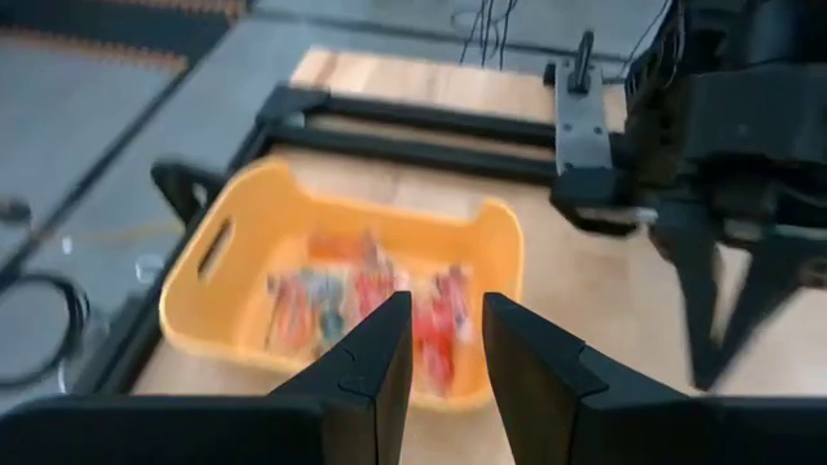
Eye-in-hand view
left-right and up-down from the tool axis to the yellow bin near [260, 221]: left by 128mm, down by 41mm
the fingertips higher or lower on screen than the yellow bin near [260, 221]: lower
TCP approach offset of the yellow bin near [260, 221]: 202mm
